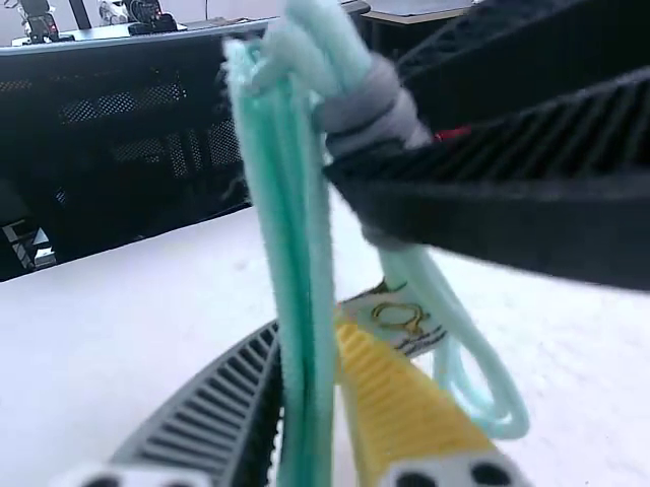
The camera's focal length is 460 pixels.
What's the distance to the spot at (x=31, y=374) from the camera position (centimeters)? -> 33.6 cm
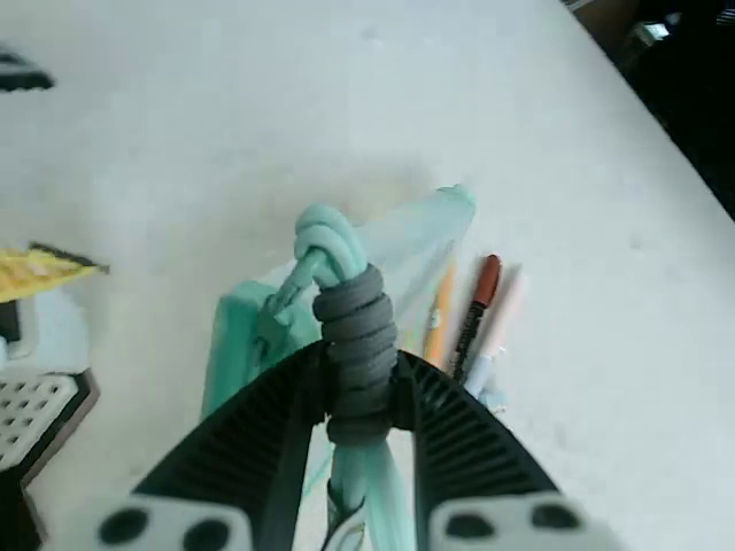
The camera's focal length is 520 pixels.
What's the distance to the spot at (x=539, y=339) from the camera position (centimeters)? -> 37.6 cm
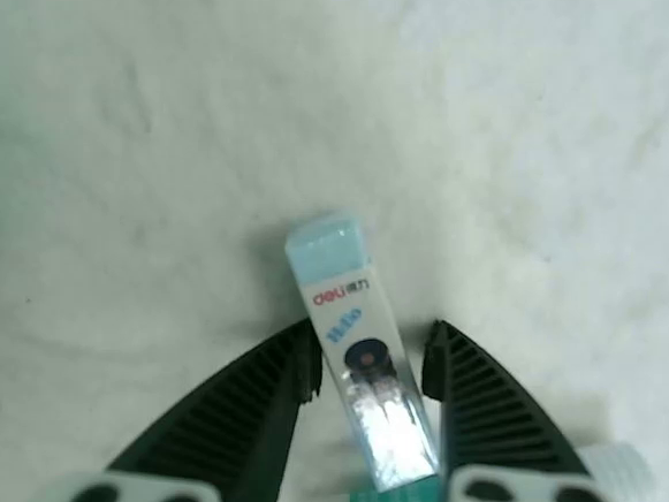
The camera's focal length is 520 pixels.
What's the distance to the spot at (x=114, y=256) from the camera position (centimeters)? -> 12.1 cm
